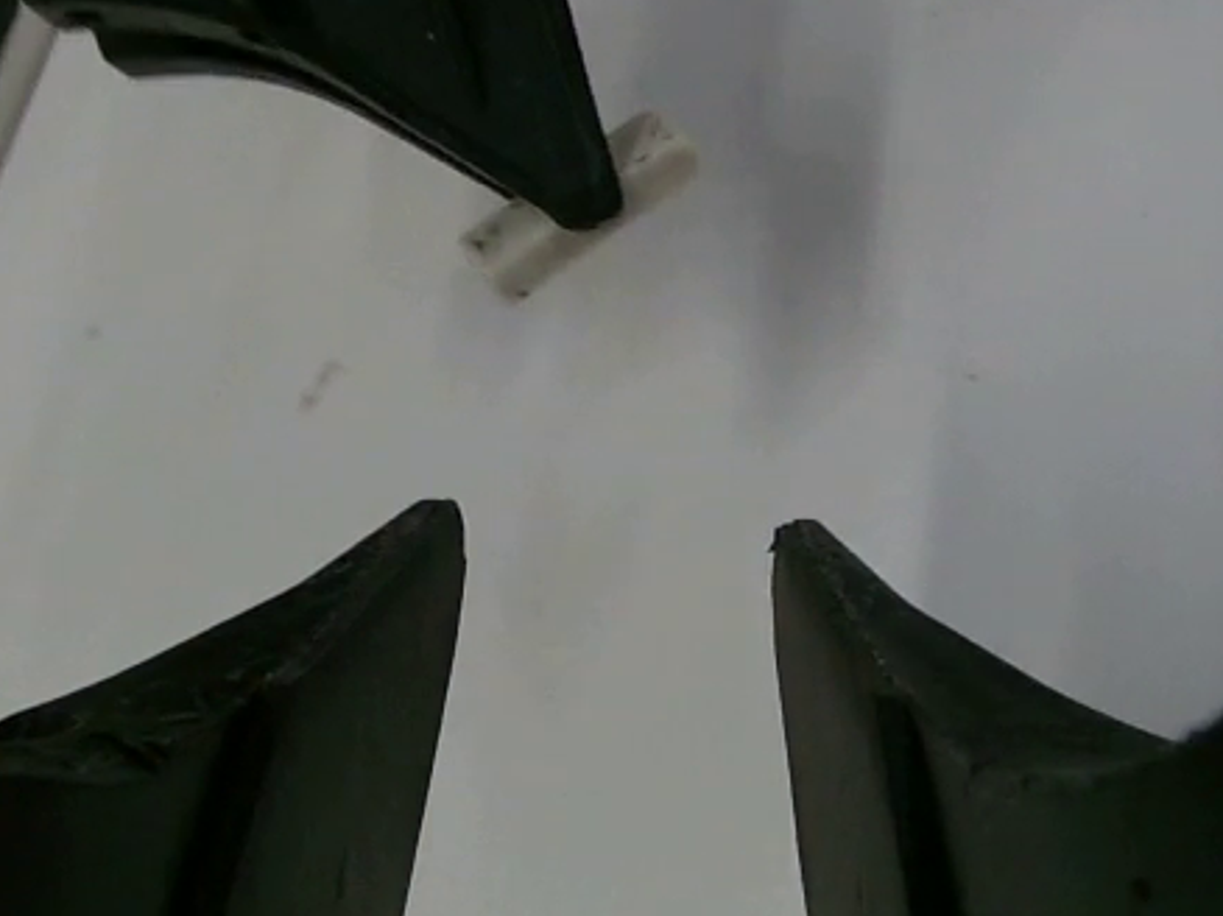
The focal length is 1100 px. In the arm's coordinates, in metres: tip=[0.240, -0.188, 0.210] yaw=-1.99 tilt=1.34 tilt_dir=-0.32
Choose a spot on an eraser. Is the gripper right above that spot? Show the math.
Eraser: pixel (651, 160)
Going straight down, the gripper lands at: (925, 747)
Gap right in the image ≈ -0.019 m
Gap up in the image ≈ 0.109 m
Image right, in the arm's axes = (cos(yaw), sin(yaw)) = (cos(-1.99), sin(-1.99)) = (-0.407, -0.913)
Image up, in the arm's axes = (-sin(yaw), cos(yaw)) = (0.913, -0.407)
Move = gap right × image right + gap up × image up = -0.019 × (-0.407, -0.913) + 0.109 × (0.913, -0.407) = (0.107, -0.027) m
New position = tip + move = (0.240, -0.188) + (0.107, -0.027) = (0.347, -0.215) m
Distance to move = √(0.107² + (-0.027)²) = 0.110 m
Lined up (within 0.02 m)? 0.110 ≥ 0.02, so no
